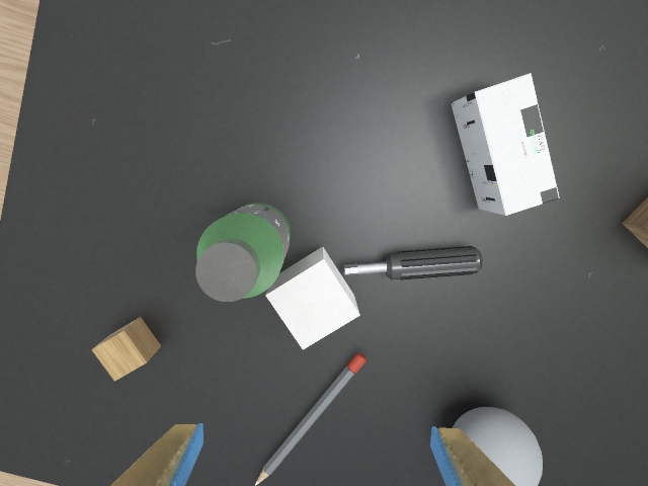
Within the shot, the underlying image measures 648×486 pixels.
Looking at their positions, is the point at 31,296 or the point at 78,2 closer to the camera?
the point at 78,2

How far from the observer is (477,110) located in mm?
267

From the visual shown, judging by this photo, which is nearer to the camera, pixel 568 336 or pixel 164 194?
pixel 164 194

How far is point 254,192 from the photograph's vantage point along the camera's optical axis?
31.8 cm

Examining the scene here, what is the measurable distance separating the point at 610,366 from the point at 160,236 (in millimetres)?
374

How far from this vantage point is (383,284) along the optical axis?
332 mm

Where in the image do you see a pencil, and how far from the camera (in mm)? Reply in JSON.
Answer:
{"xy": [313, 415], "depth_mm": 342}

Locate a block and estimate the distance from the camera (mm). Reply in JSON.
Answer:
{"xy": [313, 298], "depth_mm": 286}

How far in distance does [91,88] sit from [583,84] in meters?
0.35

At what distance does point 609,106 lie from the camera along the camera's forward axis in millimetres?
312

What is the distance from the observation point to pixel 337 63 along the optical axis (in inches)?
11.94

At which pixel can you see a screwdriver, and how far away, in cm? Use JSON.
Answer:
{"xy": [423, 263], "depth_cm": 30.8}

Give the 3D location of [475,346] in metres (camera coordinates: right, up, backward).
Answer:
(0.122, -0.084, -0.343)

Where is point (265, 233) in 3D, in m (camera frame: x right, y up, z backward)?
(-0.032, 0.005, -0.236)

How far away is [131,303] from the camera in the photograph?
33.2 cm

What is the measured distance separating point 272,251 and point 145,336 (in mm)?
156

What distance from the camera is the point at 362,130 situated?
0.31 meters

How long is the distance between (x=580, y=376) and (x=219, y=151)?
33.9 centimetres

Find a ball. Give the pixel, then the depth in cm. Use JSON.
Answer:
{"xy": [504, 442], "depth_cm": 29.6}

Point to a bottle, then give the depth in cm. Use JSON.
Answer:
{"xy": [242, 252], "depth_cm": 20.7}

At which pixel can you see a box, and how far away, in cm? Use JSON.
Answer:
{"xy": [505, 147], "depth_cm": 26.8}

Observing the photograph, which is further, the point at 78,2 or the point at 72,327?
the point at 72,327

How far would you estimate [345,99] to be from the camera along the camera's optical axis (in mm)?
308
